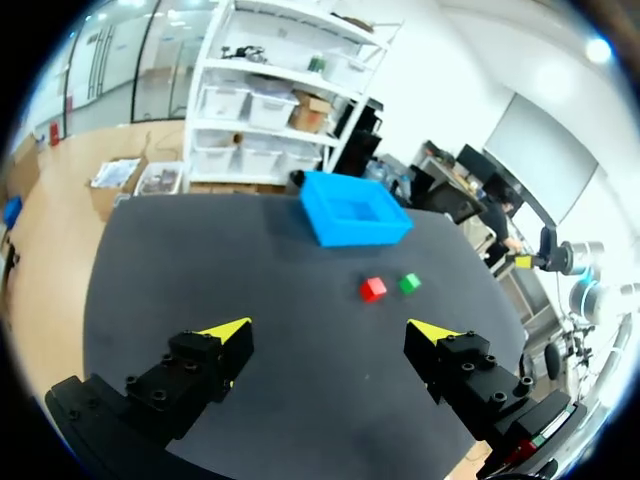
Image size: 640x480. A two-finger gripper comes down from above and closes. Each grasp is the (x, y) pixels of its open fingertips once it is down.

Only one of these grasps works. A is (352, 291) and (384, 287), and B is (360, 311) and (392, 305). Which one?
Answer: A

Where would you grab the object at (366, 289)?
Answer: [[356, 277], [381, 308]]

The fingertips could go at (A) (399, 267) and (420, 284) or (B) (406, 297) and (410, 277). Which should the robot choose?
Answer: B

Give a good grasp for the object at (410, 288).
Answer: [[397, 273], [419, 291]]

